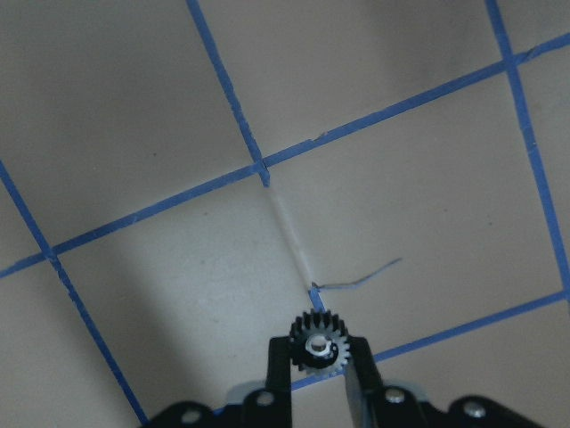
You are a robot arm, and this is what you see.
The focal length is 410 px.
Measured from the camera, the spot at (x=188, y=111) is sixteen inches away.
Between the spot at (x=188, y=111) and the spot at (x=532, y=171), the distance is thirteen inches.
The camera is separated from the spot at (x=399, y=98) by fifteen inches.
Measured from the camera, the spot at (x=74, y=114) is sixteen inches away.
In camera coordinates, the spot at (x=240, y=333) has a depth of eighteen inches.
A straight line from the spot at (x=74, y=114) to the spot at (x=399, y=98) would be twelve inches long.
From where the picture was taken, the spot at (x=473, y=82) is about fifteen inches away.
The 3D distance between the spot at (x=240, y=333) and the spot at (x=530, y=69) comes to fifteen inches.
